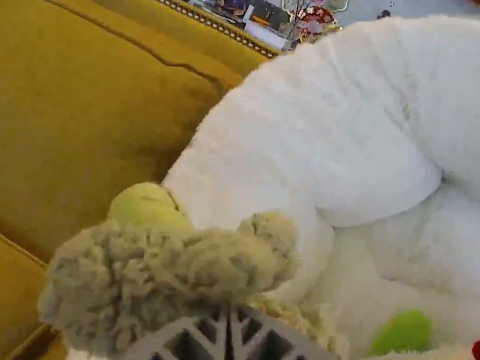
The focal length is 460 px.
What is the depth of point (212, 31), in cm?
72.1
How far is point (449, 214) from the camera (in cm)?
36.4
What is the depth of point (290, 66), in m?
0.31
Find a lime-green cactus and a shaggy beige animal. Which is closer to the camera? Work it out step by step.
Lime-green cactus: at (402, 328), depth ≈ 34.1 cm
Shaggy beige animal: at (154, 271), depth ≈ 11.9 cm
Comparison: 11.9 < 34.1
Answer: shaggy beige animal
